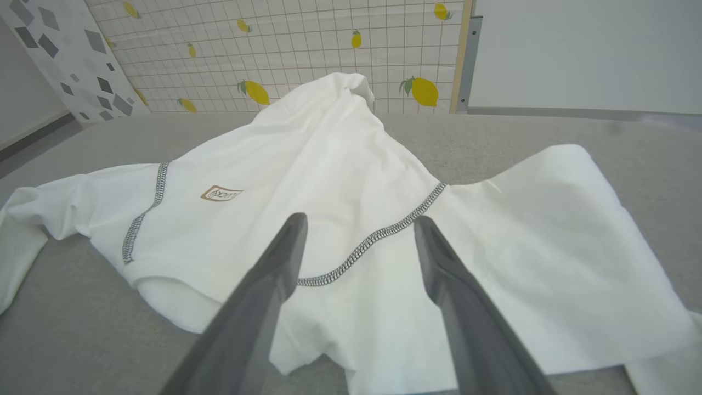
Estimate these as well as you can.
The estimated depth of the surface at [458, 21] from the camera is 0.69 metres.
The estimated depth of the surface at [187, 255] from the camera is 0.20 metres.
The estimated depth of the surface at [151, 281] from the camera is 0.18 metres.
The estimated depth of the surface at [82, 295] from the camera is 0.21 metres.
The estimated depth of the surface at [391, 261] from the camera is 0.19 metres.
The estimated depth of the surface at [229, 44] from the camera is 0.86 metres.
